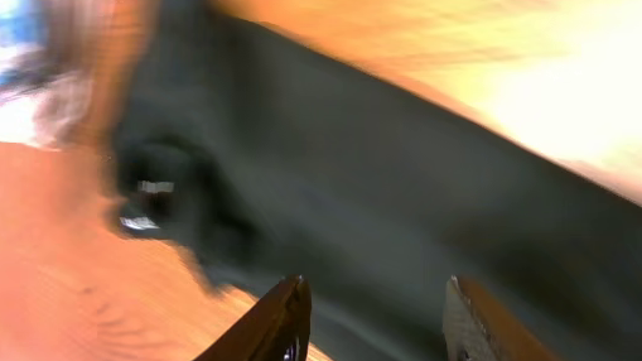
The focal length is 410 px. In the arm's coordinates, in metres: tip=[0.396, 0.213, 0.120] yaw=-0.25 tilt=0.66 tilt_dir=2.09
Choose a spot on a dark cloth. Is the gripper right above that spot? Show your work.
Dark cloth: pixel (392, 211)
Going straight down, the gripper lands at: (497, 221)
Error right in the picture: about -0.060 m
Error up in the picture: about 0.001 m
Picture right, in the arm's axes = (cos(yaw), sin(yaw)) = (cos(-0.25), sin(-0.25)) = (0.969, -0.247)
Picture up, in the arm's axes = (-sin(yaw), cos(yaw)) = (0.247, 0.969)
Move = error right * picture right + error up * picture up = -0.060 * (0.969, -0.247) + 0.001 * (0.247, 0.969) = (-0.058, 0.016) m
New position = tip + move = (0.396, 0.213) + (-0.058, 0.016) = (0.338, 0.229) m
Length of the move = sqrt((-0.058)^2 + 0.016^2) = 0.060 m
Lined up (within 0.02 m)? 0.060 >= 0.02, so no
